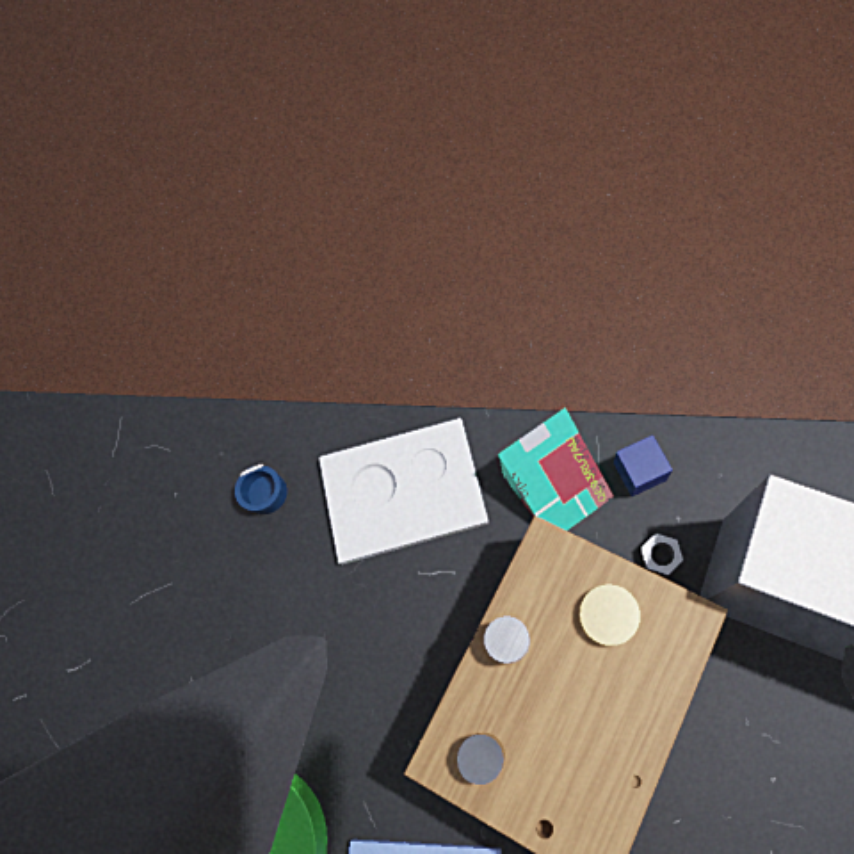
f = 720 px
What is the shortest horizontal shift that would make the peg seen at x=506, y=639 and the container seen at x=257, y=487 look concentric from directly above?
about 225mm
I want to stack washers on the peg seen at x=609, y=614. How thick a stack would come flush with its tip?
about 10mm
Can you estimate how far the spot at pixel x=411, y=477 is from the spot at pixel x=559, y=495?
about 113mm
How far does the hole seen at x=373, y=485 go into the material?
about 8mm
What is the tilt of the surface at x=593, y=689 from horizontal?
about 0°
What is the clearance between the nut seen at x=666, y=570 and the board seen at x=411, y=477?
about 113mm
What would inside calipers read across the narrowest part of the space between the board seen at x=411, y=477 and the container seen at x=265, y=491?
about 31mm
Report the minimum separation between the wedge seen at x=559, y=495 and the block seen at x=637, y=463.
about 12mm
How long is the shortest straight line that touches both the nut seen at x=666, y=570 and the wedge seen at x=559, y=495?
about 42mm
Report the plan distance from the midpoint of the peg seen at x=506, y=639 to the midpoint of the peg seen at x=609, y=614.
about 63mm
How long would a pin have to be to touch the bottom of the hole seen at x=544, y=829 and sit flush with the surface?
about 14mm
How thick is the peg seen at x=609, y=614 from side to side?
about 35mm
